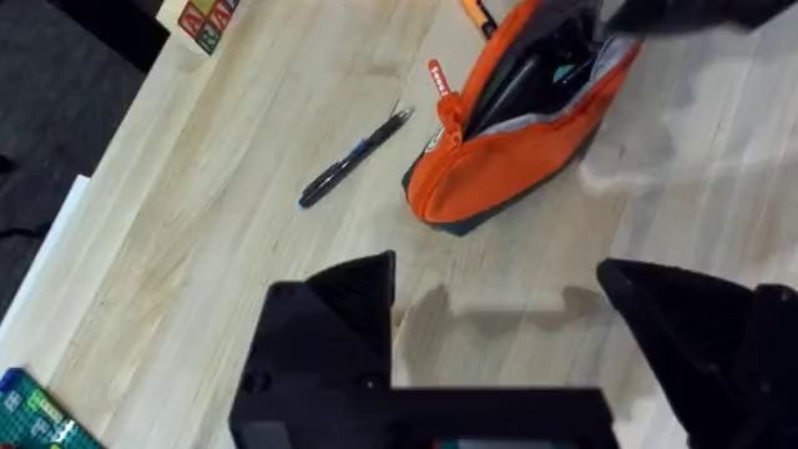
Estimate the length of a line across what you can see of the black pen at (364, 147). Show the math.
True size ≈ 14.1 cm
Opposite edges: (299, 205), (409, 108)
Apparent size = sqrt((409 - 299)^2 + (205 - 108)^2) = 147 px
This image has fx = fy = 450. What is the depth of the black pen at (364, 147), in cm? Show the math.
Depth = focal length * true size / apparent size = 450 * 14.1 / 147 = 43.2 cm
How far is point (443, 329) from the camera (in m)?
0.383
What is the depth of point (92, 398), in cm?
44.7
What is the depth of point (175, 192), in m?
0.488
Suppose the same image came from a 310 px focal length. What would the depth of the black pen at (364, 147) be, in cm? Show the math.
Depth = focal length * true size / apparent size = 310 * 14.1 / 147 = 29.7 cm
